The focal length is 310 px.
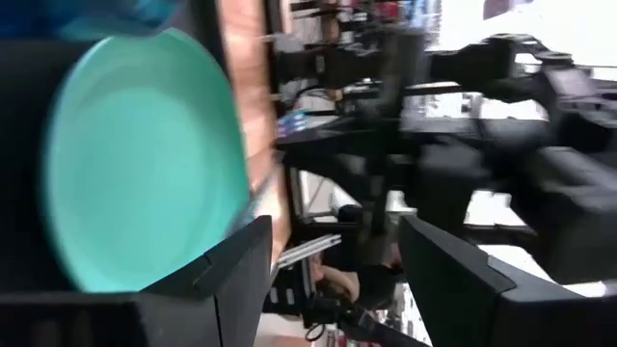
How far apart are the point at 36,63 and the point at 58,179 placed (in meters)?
0.078

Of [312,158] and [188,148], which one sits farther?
[188,148]

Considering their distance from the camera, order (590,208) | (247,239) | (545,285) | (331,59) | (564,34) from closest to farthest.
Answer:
1. (545,285)
2. (247,239)
3. (590,208)
4. (331,59)
5. (564,34)

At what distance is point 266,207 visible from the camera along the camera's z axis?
0.583m

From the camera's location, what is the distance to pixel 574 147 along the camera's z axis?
0.215 metres

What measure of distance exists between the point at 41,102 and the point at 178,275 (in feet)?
0.695

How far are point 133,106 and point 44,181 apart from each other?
0.119 metres

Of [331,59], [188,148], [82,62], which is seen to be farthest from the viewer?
[331,59]

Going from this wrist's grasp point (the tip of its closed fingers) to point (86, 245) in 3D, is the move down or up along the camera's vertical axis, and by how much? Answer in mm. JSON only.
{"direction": "down", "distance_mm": 29}

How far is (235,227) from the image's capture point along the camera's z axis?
1.284 feet

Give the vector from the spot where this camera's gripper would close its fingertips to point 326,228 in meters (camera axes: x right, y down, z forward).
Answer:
(0.026, 0.102, 0.611)

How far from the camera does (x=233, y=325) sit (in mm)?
67

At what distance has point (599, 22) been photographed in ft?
9.857

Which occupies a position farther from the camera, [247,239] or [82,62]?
[82,62]

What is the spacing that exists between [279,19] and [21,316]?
26.35 inches

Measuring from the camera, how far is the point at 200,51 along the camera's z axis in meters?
0.307

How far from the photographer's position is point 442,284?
7.8 centimetres

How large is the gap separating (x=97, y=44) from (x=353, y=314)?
77.1 centimetres

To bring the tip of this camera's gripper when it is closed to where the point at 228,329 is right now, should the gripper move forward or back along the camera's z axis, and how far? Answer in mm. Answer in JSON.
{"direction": "back", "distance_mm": 47}

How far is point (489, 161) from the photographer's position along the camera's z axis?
8.55 inches

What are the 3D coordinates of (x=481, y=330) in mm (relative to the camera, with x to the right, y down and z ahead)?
(35, 32, 64)

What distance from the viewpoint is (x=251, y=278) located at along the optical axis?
0.077 m

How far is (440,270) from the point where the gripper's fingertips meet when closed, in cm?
3.9

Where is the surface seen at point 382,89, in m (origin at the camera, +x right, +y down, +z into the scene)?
(0.049, -0.060, 0.213)

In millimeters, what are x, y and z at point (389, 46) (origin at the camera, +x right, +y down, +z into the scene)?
(50, -81, 194)

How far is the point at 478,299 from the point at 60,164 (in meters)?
0.241

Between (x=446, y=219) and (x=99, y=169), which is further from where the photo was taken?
(x=99, y=169)
